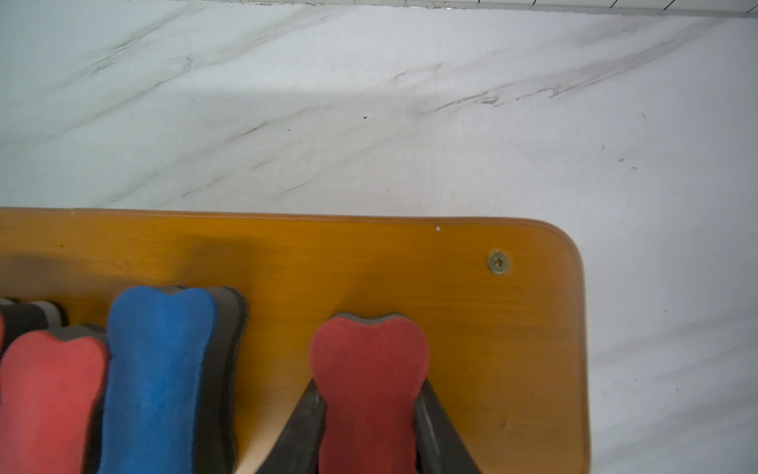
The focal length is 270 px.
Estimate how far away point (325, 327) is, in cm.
8.3
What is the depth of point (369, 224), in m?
0.106
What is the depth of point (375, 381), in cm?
7.8
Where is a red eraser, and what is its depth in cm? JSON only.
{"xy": [369, 361], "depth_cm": 7.9}
